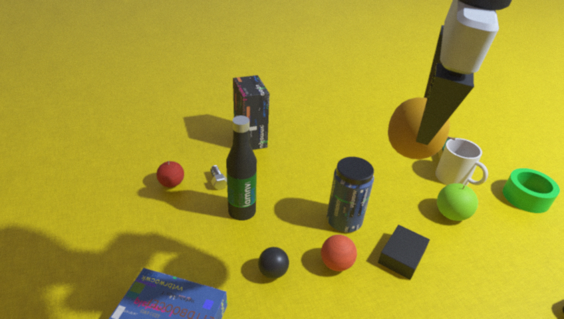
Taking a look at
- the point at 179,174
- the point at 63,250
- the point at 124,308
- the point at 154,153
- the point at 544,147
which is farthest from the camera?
the point at 544,147

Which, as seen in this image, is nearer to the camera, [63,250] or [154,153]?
[63,250]

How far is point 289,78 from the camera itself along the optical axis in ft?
4.478

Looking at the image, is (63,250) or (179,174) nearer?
(63,250)

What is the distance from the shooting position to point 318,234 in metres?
0.826

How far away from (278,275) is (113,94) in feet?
2.716

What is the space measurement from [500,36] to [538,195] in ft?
3.843

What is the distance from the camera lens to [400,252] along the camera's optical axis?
0.758 meters

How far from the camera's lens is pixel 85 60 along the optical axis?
4.562ft

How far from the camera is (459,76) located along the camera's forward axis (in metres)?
0.388

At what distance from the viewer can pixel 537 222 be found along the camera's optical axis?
885 mm

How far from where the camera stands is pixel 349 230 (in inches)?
32.42

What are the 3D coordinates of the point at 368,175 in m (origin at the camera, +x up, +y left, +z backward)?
(-0.029, -0.163, -0.753)

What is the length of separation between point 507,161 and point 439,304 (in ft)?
1.743

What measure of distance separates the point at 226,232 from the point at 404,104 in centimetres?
47.2

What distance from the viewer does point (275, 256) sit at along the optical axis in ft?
2.322

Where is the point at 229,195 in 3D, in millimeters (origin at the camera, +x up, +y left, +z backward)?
(-74, 108, -818)

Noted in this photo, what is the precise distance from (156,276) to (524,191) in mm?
791

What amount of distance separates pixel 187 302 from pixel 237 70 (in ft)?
3.019

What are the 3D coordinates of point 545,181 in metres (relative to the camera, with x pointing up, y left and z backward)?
(-0.052, -0.613, -0.938)

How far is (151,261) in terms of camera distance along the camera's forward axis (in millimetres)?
752

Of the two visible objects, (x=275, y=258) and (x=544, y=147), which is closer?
(x=275, y=258)

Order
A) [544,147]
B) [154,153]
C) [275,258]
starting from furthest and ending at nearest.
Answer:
1. [544,147]
2. [154,153]
3. [275,258]
